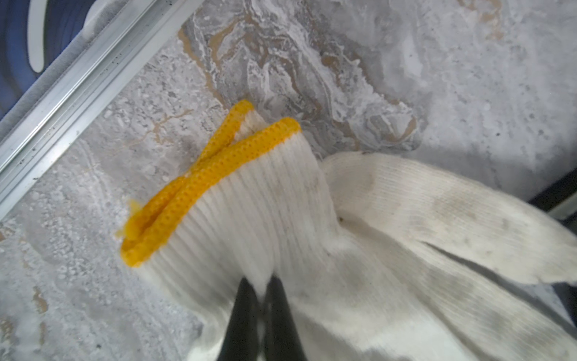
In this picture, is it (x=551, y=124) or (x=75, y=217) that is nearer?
(x=75, y=217)

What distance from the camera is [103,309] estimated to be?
116 mm

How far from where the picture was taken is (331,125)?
114 mm

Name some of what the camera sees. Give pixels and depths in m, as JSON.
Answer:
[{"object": "table", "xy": [431, 41], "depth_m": 0.114}]

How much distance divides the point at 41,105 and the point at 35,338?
12.0cm

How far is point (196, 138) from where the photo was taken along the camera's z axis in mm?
107

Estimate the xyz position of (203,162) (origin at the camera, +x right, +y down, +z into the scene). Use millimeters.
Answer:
(-37, -7, 102)

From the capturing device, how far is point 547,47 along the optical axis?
0.120m

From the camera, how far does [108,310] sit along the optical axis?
0.116 metres

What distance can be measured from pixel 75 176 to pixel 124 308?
0.063 m

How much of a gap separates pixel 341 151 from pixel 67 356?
0.161m

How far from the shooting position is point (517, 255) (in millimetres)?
119

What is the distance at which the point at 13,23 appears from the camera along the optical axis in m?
0.095

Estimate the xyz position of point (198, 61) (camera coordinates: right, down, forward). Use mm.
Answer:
(-41, -50, 102)

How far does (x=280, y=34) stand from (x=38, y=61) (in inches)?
5.42

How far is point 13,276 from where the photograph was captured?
10.7cm
